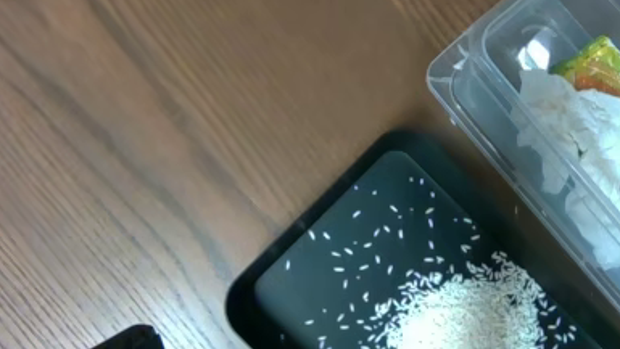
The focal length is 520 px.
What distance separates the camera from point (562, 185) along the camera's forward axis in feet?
1.267

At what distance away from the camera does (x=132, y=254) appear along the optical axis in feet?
1.330

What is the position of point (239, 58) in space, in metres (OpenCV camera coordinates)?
(-0.054, -0.091, 0.422)

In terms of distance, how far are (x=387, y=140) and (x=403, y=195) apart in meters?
0.045

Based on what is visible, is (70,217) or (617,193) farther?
(70,217)

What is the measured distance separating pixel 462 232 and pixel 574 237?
3.60 inches

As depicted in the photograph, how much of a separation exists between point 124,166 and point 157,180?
2.6cm

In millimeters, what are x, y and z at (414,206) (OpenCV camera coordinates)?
(83, 25, 404)

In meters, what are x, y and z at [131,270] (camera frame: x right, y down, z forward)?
(-0.127, 0.070, 0.404)

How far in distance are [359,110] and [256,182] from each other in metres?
0.098

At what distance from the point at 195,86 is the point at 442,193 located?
0.209m

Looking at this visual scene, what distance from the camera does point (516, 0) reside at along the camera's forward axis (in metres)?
0.348

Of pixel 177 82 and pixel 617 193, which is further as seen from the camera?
pixel 177 82

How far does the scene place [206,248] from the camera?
405 millimetres

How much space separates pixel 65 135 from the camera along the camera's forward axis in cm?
41.6

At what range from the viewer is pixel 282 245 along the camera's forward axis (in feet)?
1.325

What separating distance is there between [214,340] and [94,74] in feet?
0.716

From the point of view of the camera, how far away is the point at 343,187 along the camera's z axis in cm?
40.6

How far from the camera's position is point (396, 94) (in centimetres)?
41.7

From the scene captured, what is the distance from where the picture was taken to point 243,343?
397 mm
